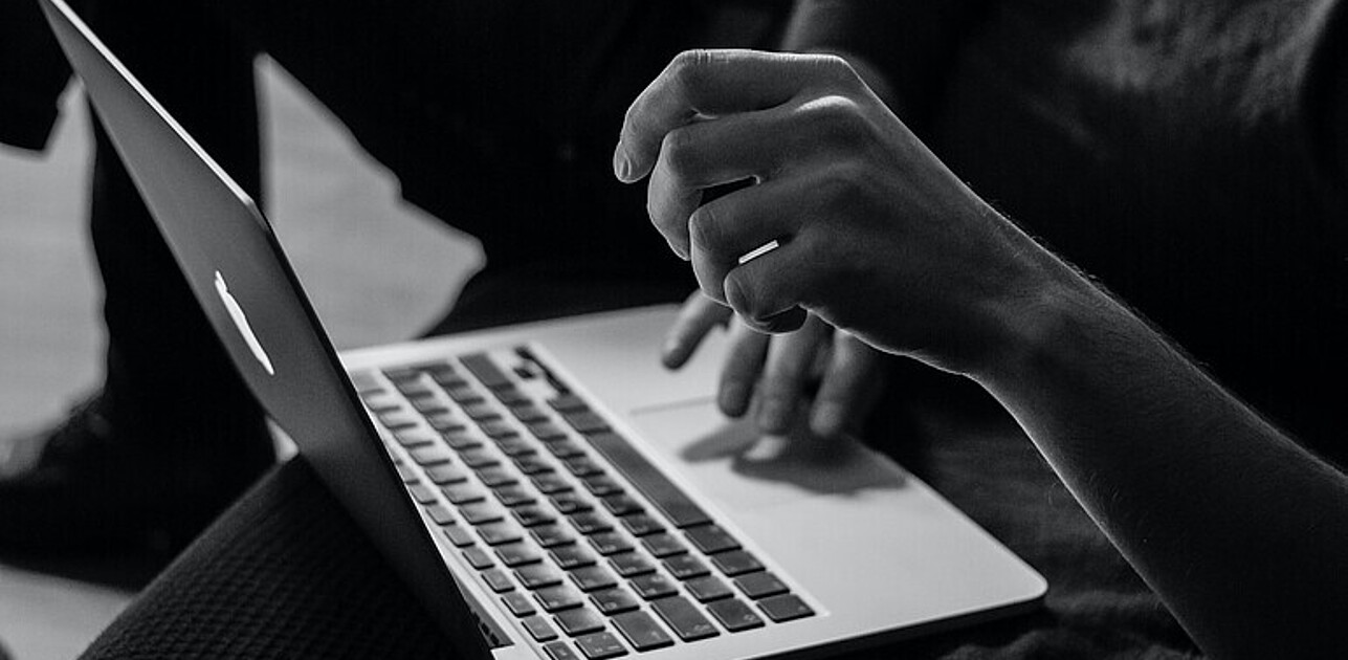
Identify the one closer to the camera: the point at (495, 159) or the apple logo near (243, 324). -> apple logo near (243, 324)
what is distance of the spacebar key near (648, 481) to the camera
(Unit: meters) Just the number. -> 1.14
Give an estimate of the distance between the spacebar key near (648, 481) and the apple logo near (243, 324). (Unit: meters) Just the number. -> 0.18
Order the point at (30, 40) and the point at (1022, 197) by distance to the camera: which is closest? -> point at (1022, 197)
